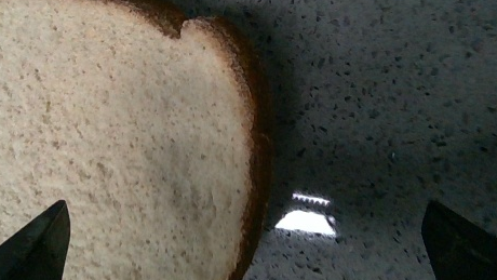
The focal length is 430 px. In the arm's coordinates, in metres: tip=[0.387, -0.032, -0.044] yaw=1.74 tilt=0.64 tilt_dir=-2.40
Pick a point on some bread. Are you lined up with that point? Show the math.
Bread: at (113, 106)
Spot straight below the gripper: (252, 202)
Gap right in the image ≈ -0.047 m
Gap up in the image ≈ 0.025 m
Image right, in the arm's axes = (cos(yaw), sin(yaw)) = (cos(1.74), sin(1.74)) = (-0.168, 0.986)
Image up, in the arm's axes = (-sin(yaw), cos(yaw)) = (-0.986, -0.168)
Move = gap right × image right + gap up × image up = -0.047 × (-0.168, 0.986) + 0.025 × (-0.986, -0.168) = (-0.017, -0.051) m
Goal = tip + move = (0.387, -0.032) + (-0.017, -0.051) = (0.370, -0.083) m
Distance to move = √((-0.017)² + (-0.051)²) = 0.054 m
Lined up (within 0.02 m)? 0.054 ≥ 0.02, so no
